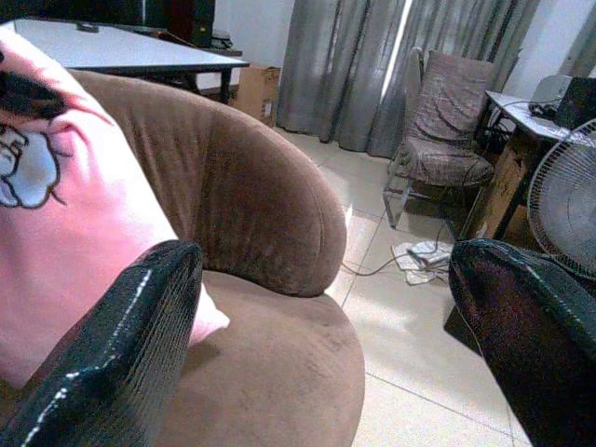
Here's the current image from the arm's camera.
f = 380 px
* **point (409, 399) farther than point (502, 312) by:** 937 millimeters
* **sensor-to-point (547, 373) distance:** 70 millimeters
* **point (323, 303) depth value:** 762 millimeters
